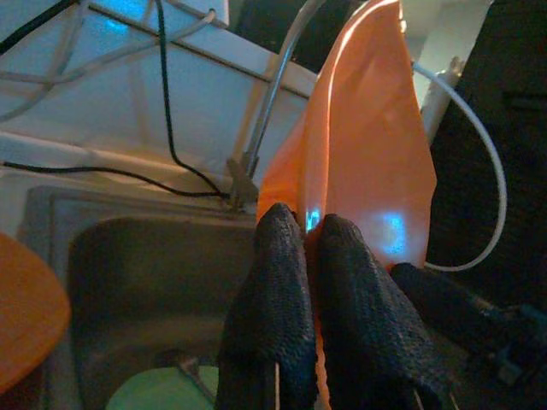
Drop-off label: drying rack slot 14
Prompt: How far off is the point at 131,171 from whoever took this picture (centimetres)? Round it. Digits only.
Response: 47

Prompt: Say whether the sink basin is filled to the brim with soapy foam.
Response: No, it isn't.

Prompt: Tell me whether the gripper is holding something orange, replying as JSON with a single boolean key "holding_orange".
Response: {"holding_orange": true}

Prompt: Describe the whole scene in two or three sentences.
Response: Dark, textured gripper fingers hold a thin orange object up over a grey sink. A curved metal faucet rises behind it, with black and pale cables running along the light-coloured wall. A pale green item sits in the basin, and a rounded orange-brown object is at the left edge.

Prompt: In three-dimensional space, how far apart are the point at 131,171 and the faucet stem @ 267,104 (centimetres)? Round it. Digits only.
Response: 21

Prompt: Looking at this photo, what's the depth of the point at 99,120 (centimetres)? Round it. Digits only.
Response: 43

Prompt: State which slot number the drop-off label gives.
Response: Slot 14

